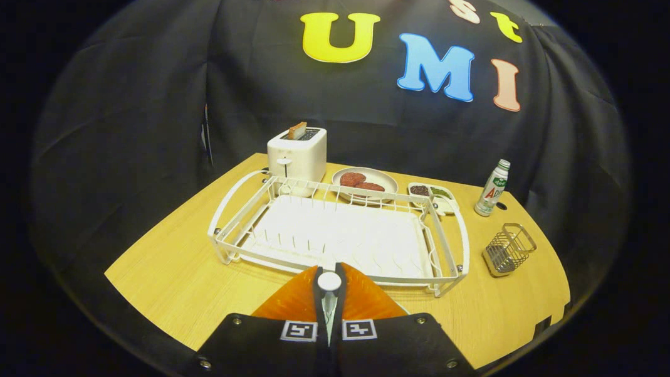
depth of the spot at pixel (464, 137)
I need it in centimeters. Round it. 75
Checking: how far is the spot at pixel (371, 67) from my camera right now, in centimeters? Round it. 65
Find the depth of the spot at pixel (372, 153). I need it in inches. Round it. 32
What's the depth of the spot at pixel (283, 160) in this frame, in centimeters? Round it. 46
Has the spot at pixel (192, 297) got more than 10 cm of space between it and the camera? Yes.
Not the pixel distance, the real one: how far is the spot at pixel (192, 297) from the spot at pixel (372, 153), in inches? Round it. 32
